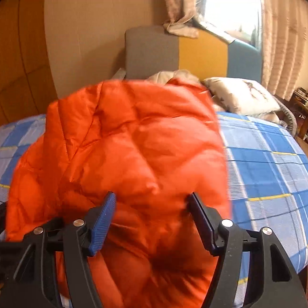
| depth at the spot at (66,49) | 100.1 centimetres. |
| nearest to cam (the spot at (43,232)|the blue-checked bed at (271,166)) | The spot at (43,232). |
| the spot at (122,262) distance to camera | 9.3 centimetres. |
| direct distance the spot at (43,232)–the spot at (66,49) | 168.1 centimetres. |
